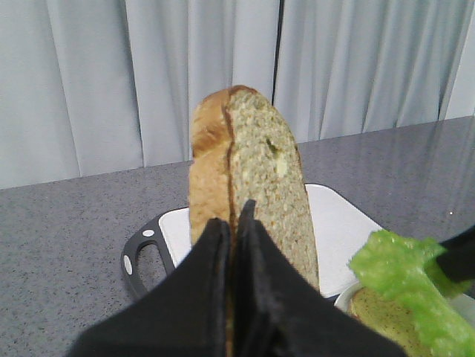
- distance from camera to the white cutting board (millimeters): 528
